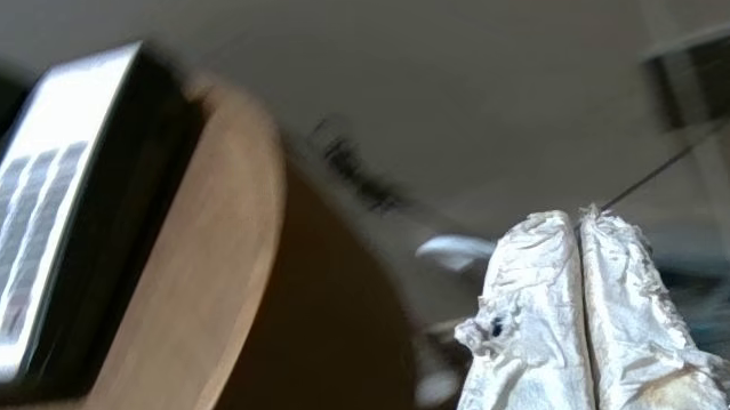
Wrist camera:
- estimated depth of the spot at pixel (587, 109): 65 cm
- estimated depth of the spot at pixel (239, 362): 33 cm
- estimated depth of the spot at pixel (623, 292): 9 cm
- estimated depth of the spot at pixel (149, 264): 42 cm
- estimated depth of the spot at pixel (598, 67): 61 cm
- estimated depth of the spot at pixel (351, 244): 45 cm
